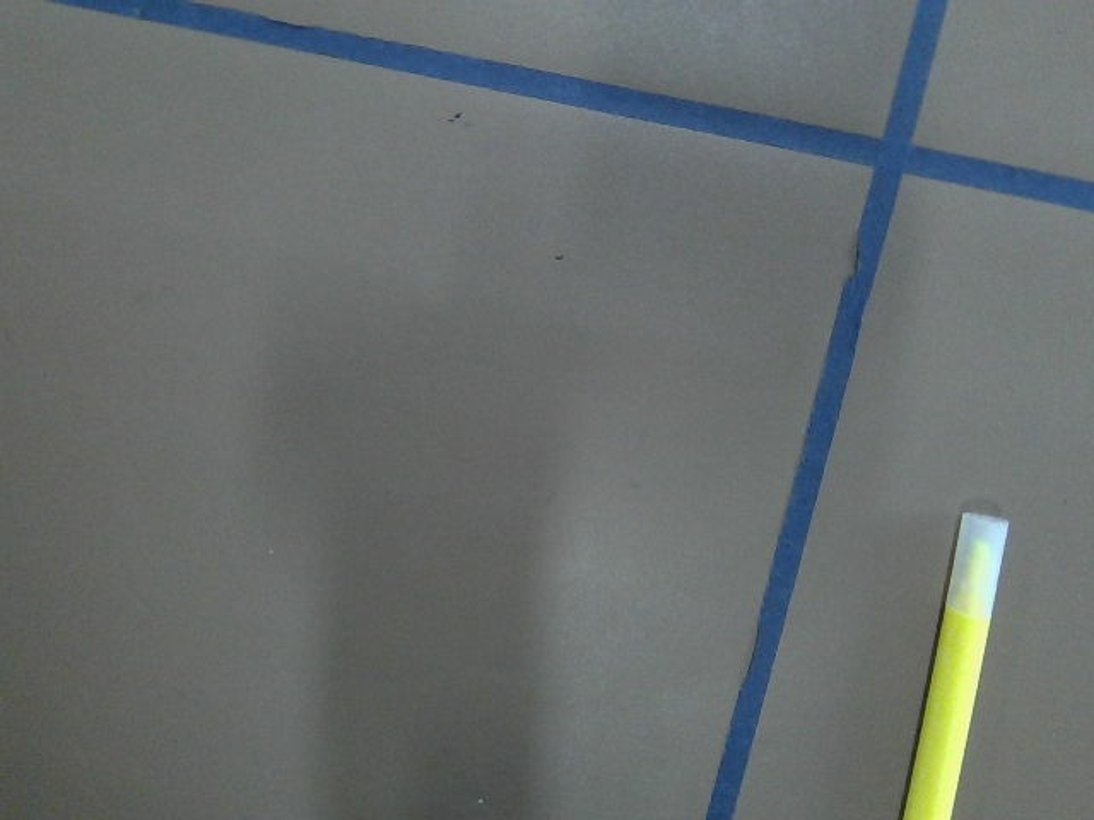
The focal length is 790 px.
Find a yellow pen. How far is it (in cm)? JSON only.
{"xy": [982, 533], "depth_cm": 29.1}
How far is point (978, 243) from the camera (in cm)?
28.6
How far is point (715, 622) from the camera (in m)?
0.306
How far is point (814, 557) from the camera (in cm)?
30.0
